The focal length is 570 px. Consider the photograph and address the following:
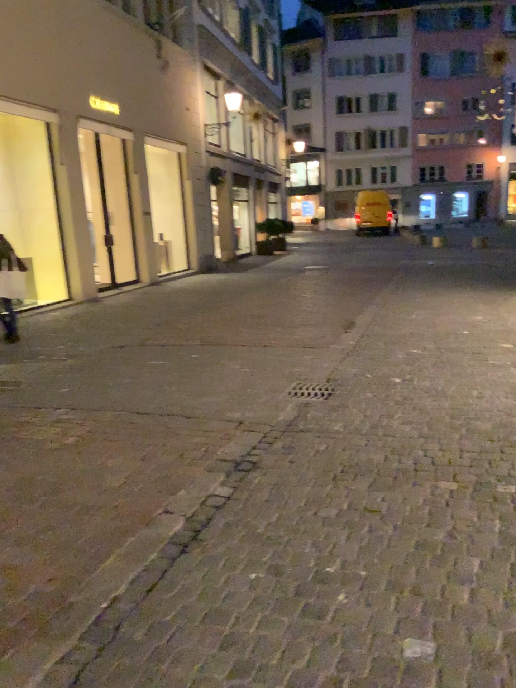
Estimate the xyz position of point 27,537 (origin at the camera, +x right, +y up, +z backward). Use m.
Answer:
(-1.04, -0.91, -2.57)

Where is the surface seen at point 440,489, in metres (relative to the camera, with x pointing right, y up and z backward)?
(0.89, -0.74, -2.76)

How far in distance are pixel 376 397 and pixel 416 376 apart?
614mm

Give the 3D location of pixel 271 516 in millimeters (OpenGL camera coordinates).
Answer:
(68, -834, -2641)

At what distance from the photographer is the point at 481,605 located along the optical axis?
6.25 feet

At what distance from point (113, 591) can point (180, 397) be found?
247 cm

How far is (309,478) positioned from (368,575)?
91cm

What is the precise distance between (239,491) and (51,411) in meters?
2.07

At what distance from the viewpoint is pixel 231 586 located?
6.99 ft

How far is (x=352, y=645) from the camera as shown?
1770mm

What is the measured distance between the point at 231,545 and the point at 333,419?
165 cm

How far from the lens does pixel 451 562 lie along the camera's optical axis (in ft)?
7.09

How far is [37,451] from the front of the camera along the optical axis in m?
3.56

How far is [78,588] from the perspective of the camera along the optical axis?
2184mm

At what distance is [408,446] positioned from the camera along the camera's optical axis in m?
3.33

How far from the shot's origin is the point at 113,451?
3.51 m

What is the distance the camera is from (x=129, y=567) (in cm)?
231
